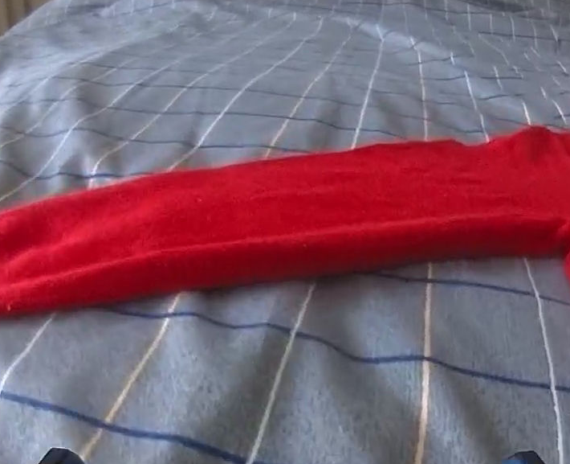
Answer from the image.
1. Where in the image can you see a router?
I can't see the router here.
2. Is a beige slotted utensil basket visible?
no
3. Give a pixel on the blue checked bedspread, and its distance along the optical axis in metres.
[263, 421], 0.145 m
